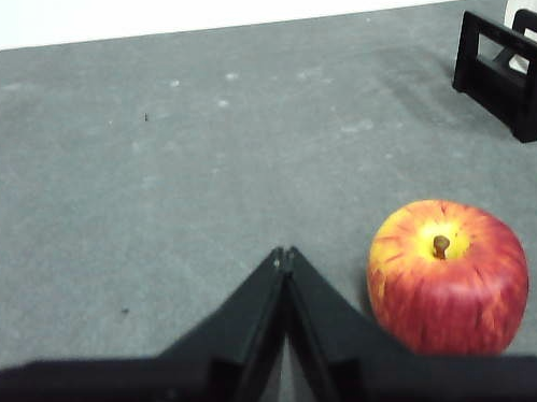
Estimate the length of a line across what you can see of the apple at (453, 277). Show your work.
Real size ≈ 6.9 cm
Opposite edges: (367, 277), (528, 277)
Size in the image = 528 - 367 = 161 px
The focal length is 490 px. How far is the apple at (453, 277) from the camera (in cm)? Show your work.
Distance = focal length · real size / size in the image = 490 · 6.9 / 161 = 21.0 cm
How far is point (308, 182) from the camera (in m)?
0.370
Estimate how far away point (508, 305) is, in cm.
20.2
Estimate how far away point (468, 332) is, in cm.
20.1
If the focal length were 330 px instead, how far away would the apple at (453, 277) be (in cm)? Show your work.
Distance = focal length · real size / size in the image = 330 · 6.9 / 161 = 14.1 cm
